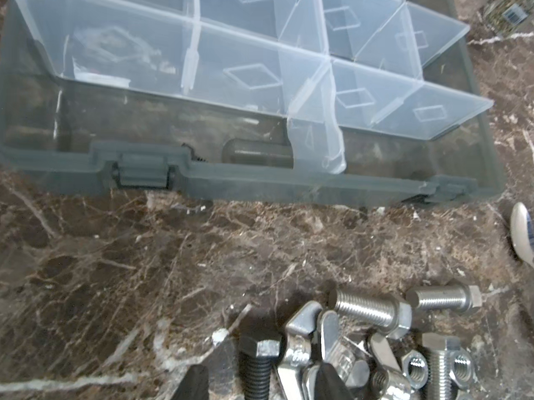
Which gripper side, right or left, should face the silver screw at pixel (459,297) for a sideways push, as the camera sees it?
Answer: right
Placing a thin print of this photo face down on a lightbox and looking down through the paper, which side would the silver screw at pixel (459,297) appear on: left or right?
Answer: left
